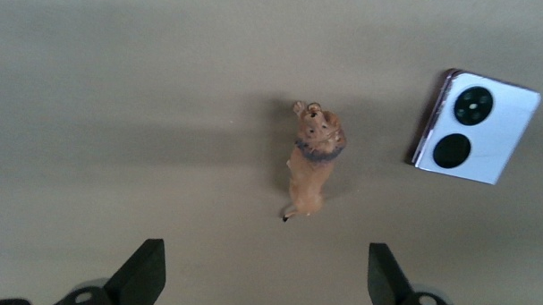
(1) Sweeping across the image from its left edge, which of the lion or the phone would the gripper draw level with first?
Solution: The lion
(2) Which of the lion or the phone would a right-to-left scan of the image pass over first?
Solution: The phone
